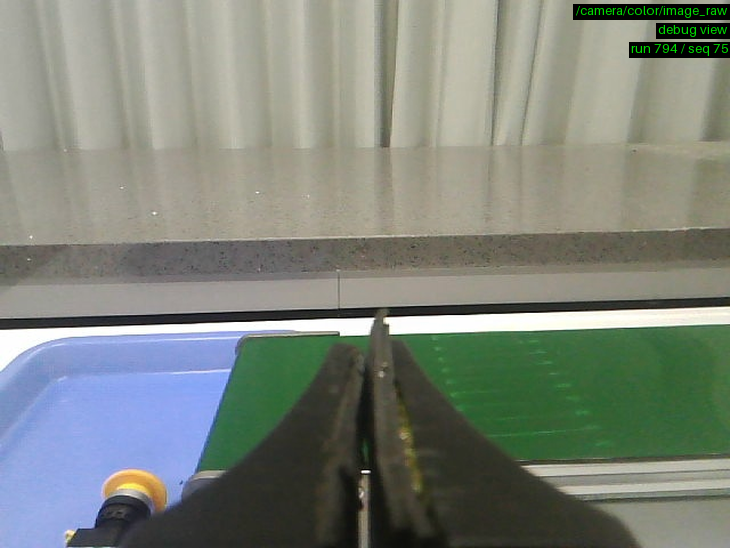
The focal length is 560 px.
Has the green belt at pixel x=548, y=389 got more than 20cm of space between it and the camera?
Yes

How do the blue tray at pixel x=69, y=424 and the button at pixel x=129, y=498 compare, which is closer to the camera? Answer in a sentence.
Weighing the blue tray at pixel x=69, y=424 against the button at pixel x=129, y=498 for camera distance, the nearer is the button.

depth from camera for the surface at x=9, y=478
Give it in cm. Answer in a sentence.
The surface at x=9, y=478 is at a depth of 38.4cm.

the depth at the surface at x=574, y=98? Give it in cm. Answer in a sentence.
From where the picture was taken, the surface at x=574, y=98 is about 108.2cm away.

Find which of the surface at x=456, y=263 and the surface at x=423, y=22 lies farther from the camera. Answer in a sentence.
Seen from the camera, of the surface at x=456, y=263 and the surface at x=423, y=22 the further one is the surface at x=423, y=22.

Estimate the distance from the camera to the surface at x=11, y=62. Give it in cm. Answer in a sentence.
Relative to the camera, the surface at x=11, y=62 sits at a depth of 101.0cm.

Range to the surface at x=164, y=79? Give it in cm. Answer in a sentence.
In this image, the depth of the surface at x=164, y=79 is roughly 105.6cm.

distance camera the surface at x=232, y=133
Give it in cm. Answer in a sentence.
The surface at x=232, y=133 is at a depth of 110.2cm.

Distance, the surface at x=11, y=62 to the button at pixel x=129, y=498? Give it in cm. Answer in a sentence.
The distance separating the surface at x=11, y=62 and the button at pixel x=129, y=498 is roughly 96.8cm.

